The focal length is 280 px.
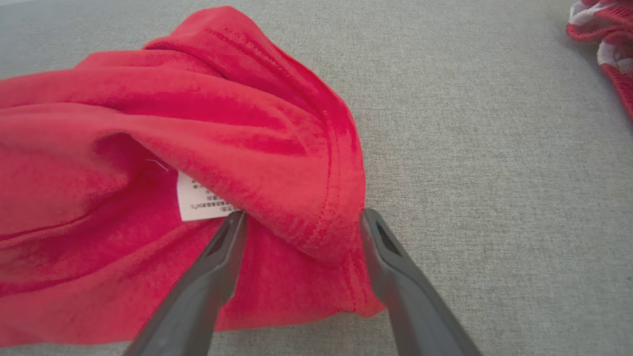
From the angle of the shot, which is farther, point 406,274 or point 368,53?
point 368,53

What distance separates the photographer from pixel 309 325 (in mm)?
125

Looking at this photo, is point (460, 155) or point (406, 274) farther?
point (460, 155)

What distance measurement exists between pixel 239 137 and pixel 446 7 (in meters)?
0.238

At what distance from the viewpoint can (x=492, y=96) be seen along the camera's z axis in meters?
0.189

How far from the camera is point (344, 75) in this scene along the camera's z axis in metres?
0.204

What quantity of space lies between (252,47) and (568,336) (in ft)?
0.671

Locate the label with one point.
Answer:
[199, 200]

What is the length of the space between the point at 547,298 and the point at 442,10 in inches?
9.52

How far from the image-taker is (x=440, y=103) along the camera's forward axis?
7.32 inches

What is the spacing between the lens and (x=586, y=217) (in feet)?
0.463

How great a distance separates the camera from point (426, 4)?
0.264m

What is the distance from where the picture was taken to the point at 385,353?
0.114 m

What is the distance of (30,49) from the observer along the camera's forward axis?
24.8 centimetres

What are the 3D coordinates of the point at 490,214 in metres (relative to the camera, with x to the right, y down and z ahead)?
(0.090, 0.018, 0.144)

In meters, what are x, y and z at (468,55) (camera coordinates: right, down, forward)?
(0.112, -0.090, 0.215)

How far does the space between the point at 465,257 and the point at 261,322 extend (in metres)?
0.103

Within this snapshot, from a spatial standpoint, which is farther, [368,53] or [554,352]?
[368,53]
